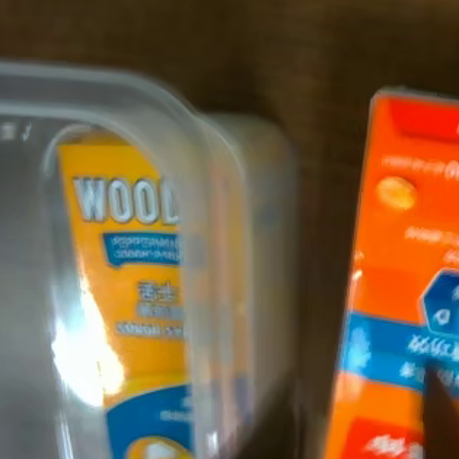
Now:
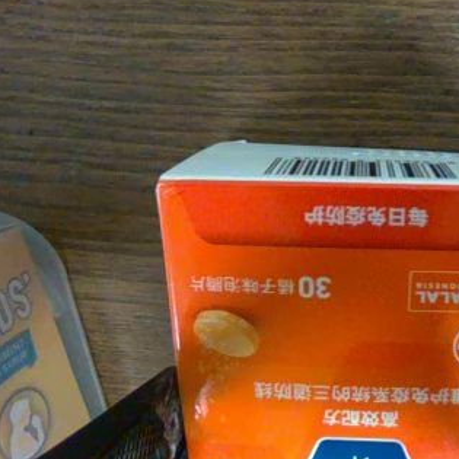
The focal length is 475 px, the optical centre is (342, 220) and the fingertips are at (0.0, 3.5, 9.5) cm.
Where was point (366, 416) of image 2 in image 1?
out of view
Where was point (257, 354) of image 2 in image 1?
[413, 209]
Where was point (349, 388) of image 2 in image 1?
out of view
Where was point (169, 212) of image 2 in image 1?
[377, 113]
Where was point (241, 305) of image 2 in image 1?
[410, 176]
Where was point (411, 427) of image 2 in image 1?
out of view
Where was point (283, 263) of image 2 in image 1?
[440, 153]
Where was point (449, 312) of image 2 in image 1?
out of view
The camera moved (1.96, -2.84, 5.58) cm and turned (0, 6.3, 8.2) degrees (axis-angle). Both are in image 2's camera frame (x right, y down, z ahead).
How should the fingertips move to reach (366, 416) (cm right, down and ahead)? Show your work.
Match in image 1: out of view, so can't triangulate
Depth by eye ≈ 8.4 cm
Right of the camera = (x − centre x) × depth ÷ focal length = (366 − 342) × 8.4 ÷ 475 = 0.4 cm
Down from the camera = (y − centre y) × depth ÷ focal length = (416 − 220) × 8.4 ÷ 475 = 3.5 cm
From the fingertips = (right, down, depth) − fingertips = (0.4, 3.5, 8.4) − (0.0, 3.5, 9.5) = (0.4, 0.0, -1.1) cm
Between the fingers? yes
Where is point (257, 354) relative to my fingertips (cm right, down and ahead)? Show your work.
Match in image 1: (413, 209)
Lens distortion: small
Corrected for the turn = (413, 209) rotated by (0, -6.3, -8.2) degrees = (358, 203)
Shift in y = 203 − 354 = -151 px
Pixels from centre = 203 − 220 = -17 px
Depth = (focal length × move down − pixels from centre × move ahead) ÷ shift = (475 × (-2.84) − (-17) × 5.58) ÷ (-151) = (-1349 − (-94.86)) ÷ (-151) = -1254.14 ÷ (-151) = 8.3 cm
Right of the camera = (x − centre x) × depth ÷ focal length = (257 − 342) × 8.3 ÷ 475 = -1.5 cm
Down from the camera = (y − centre y) × depth ÷ focal length = (354 − 220) × 8.3 ÷ 475 = 2.3 cm
From the fingertips = (right, down, depth) − fingertips = (-1.5, 2.3, 8.3) − (0.0, 3.5, 9.5) = (-1.5, -1.2, -1.2) cm
Between the fingers? maybe
